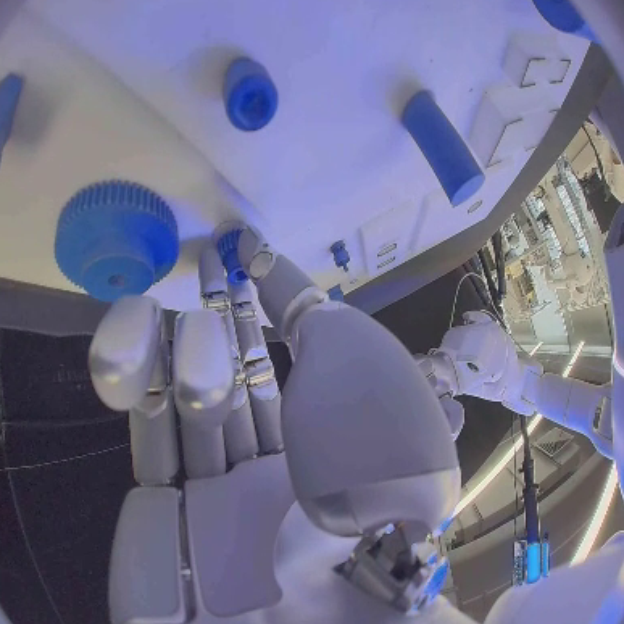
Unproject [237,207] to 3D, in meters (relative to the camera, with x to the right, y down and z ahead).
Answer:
(-0.039, -0.045, 0.106)

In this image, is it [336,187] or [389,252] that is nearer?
[336,187]

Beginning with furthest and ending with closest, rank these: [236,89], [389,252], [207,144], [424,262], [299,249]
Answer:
[424,262]
[389,252]
[299,249]
[207,144]
[236,89]

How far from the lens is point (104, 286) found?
0.073m

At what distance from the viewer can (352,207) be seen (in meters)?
0.143

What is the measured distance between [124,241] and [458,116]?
0.173 m

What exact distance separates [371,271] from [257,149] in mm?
226

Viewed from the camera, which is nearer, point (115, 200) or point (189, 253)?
point (115, 200)

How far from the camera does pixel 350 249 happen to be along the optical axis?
20.9 centimetres

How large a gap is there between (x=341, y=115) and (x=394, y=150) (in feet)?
0.137

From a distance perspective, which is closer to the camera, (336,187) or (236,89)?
(236,89)

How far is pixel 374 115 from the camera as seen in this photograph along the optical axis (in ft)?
0.244

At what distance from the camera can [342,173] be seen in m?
0.102

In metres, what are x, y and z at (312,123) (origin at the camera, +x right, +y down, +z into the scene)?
(0.001, -0.056, 0.070)

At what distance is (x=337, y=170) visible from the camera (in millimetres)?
98

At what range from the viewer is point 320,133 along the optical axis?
0.245 ft

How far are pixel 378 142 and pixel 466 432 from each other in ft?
4.693

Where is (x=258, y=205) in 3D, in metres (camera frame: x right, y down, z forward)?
(-0.025, -0.041, 0.098)

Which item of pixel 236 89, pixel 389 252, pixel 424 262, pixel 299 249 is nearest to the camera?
pixel 236 89

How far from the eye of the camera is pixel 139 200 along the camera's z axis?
6.6 cm

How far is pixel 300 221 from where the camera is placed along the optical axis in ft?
0.414

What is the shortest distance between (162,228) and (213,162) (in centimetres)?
3.7

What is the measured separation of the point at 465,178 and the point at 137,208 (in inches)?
4.91
